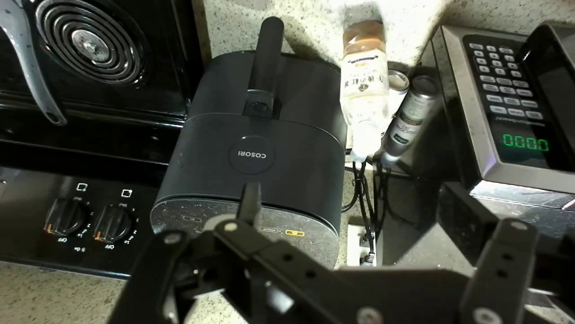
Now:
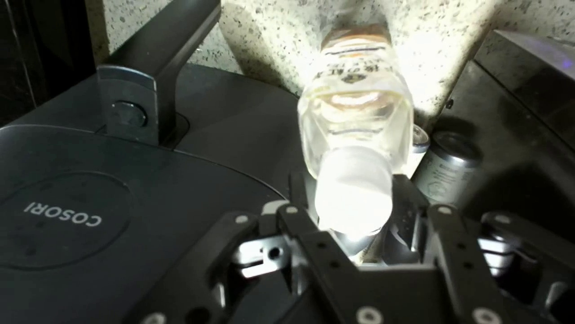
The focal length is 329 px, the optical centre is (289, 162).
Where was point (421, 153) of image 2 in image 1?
[404, 93]
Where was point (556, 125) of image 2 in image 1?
[446, 99]
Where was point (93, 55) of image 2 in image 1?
[200, 49]
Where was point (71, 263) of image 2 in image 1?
[264, 171]
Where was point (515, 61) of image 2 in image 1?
[443, 55]
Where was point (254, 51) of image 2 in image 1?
[300, 40]
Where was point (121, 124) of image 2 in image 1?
[255, 110]
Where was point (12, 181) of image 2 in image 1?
[226, 143]
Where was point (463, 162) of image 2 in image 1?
[427, 97]
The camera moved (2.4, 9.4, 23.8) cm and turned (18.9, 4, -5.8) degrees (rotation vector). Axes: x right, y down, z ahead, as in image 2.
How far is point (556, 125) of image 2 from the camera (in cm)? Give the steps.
Match in image 1: (446, 99)
Lens distortion: small
Without the rotation = (446, 99) rotated by (-18.9, -4, 5.8) degrees = (418, 223)
Disparity in x = 418 - 556 = -138 px
Pixels from centre = 418 - 289 = 129 px
Depth = (focal length * move right - pixels from centre * move ahead) / disparity = (329 * 2.4 - 129 * 23.8) / (-138) = (789.6 - 3070.2) / (-138) = -2280.6 / (-138) = 16.5 cm
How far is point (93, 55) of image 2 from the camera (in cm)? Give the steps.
Match in image 1: (200, 49)
Lens distortion: small
Without the rotation = (200, 49) rotated by (-18.9, -4, 5.8) degrees = (187, 151)
Disparity in y = 151 - 55 = 96 px
Pixels from centre = 151 - 162 = -11 px
Depth = (focal length * move down - pixels from centre * move ahead) / disparity = (329 * 9.4 - (-11) * 23.8) / 96 = (3092.6 - (-261.8)) / 96 = 3354.4 / 96 = 34.9 cm
